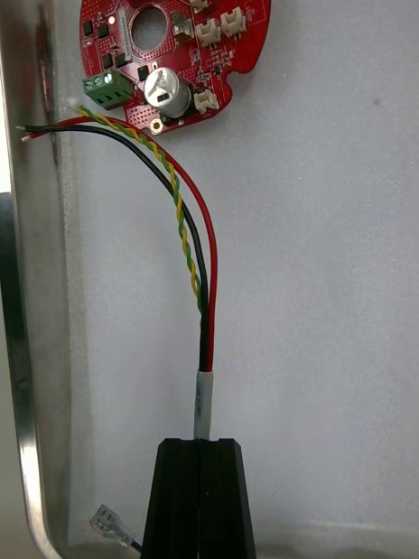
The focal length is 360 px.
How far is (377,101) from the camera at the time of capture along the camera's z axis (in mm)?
153

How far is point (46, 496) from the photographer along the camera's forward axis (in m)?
0.17

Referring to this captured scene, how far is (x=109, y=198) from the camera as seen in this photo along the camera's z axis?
0.17 meters

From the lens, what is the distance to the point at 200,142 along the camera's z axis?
0.540 feet

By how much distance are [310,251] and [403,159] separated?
5.5 cm

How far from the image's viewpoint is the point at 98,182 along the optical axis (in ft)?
0.57

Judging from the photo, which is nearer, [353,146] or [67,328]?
[353,146]

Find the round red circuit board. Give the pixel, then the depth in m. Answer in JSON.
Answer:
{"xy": [173, 51], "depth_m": 0.153}

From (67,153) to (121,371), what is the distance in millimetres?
113

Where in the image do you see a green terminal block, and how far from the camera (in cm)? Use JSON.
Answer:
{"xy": [107, 88], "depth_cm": 15.2}

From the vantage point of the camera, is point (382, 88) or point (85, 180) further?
point (85, 180)

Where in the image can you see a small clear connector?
[114, 527]

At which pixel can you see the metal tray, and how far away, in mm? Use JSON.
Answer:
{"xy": [18, 348], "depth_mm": 160}

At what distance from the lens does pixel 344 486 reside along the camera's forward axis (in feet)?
0.56

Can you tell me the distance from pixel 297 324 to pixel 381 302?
0.04 m

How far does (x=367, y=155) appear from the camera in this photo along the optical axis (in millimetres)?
156

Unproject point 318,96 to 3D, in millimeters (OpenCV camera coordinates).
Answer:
(48, -81, 156)

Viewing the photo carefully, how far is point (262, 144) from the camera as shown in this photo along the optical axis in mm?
161

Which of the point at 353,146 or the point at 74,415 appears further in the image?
the point at 74,415

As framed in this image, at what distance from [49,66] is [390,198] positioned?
0.17 meters

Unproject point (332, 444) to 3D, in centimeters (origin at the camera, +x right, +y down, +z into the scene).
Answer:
(5.9, 7.9, 17.1)
